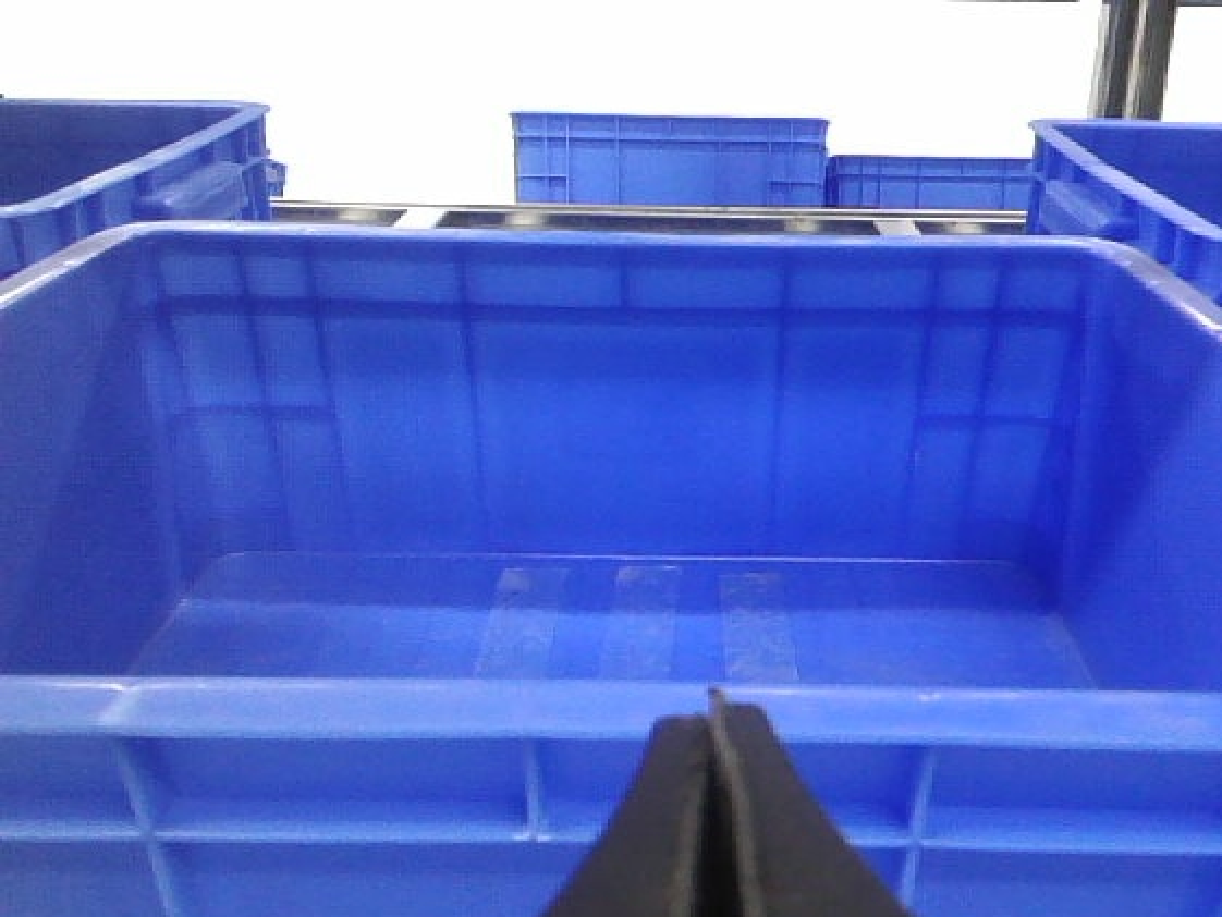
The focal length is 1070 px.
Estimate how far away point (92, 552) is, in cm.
41.5
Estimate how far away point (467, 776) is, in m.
0.19
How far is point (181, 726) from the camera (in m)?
0.18
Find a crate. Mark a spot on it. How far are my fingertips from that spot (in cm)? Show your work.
Where the fingertips would meet: at (718, 792), depth ≈ 11.7 cm
Crate: at (573, 157), depth ≈ 147.5 cm
Forward = object depth - fingertip depth = 147.5 - 11.7 = 135.8 cm
Right of the fingertips ≈ -16.3 cm
Down from the fingertips ≈ -49.8 cm
Total distance = √(forward² + right² + down²) = √(135.8² + (-16.3)² + (-49.8)²) = 145.6 cm
